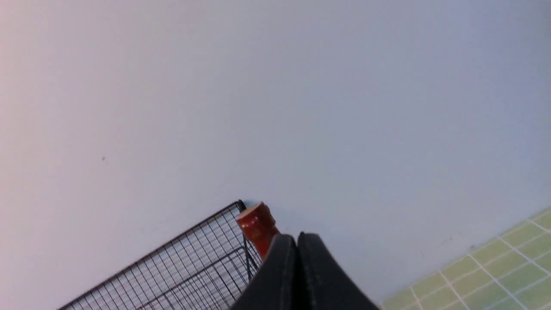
camera-to-spot at pixel 138,36 distance (cm): 53.8
the spot at pixel 370,107 depth from viewpoint (cm): 54.7
the spot at pixel 265,101 → the spot at pixel 209,68 length (cm): 8.9
camera range to the spot at pixel 209,68 (cm): 54.3
distance from camera to the spot at pixel 265,101 (cm): 55.1
the spot at pixel 266,35 range from camera (cm): 53.2
line length the spot at pixel 330,218 to the spot at pixel 370,107 (cm): 17.2
